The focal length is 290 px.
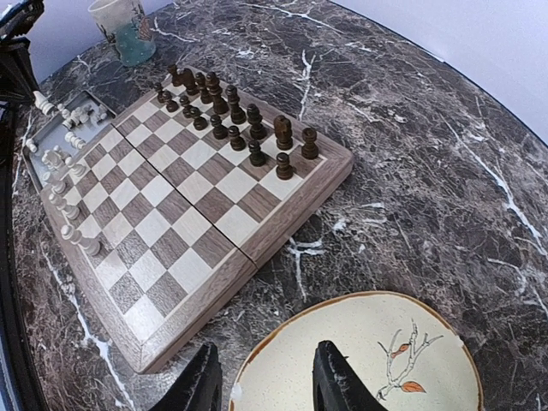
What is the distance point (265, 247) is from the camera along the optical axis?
245 millimetres

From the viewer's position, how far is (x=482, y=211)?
25.4 centimetres

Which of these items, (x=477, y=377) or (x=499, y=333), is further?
(x=499, y=333)

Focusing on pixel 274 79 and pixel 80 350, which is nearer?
pixel 80 350

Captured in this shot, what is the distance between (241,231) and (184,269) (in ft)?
0.198

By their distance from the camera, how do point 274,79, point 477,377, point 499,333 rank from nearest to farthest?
point 477,377
point 499,333
point 274,79

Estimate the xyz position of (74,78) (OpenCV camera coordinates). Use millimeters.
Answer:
(-421, -279, 505)

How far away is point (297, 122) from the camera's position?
0.309 meters

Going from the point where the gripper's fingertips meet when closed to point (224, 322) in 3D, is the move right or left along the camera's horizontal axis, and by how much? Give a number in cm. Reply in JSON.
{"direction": "left", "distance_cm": 3.7}

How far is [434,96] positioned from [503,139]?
0.369 feet

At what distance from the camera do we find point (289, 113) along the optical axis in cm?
34.9

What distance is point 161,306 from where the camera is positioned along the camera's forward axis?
0.756 feet

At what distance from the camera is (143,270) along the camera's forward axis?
9.80 inches

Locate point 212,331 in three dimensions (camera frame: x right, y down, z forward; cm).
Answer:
(-4.7, 11.1, 24.0)

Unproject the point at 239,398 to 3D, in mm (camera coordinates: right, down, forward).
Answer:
(-21, 146, 189)

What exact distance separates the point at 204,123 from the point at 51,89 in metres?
0.490

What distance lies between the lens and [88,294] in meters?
0.243

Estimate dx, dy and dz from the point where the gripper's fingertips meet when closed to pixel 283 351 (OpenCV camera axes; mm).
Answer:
(13, 61, 115)

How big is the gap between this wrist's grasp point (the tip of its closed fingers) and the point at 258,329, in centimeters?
15.3

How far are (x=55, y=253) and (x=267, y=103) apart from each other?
0.335 metres

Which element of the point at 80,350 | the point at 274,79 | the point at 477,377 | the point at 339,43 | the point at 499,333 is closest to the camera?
the point at 477,377

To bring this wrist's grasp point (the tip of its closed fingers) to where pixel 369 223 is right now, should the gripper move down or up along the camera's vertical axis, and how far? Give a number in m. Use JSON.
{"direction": "up", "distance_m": 0.036}

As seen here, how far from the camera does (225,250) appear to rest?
24.7 centimetres

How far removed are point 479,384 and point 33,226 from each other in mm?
538

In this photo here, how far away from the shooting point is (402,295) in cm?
20.9

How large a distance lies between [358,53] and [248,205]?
31.2 centimetres

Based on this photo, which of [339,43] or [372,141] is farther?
[339,43]
